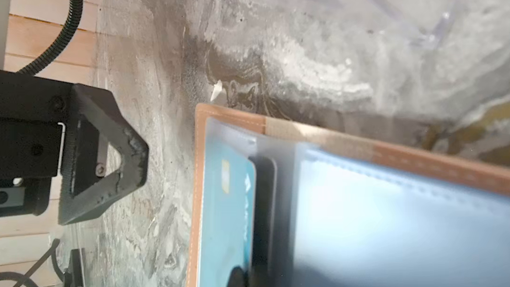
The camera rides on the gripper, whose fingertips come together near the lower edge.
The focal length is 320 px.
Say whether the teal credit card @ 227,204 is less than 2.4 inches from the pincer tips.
yep
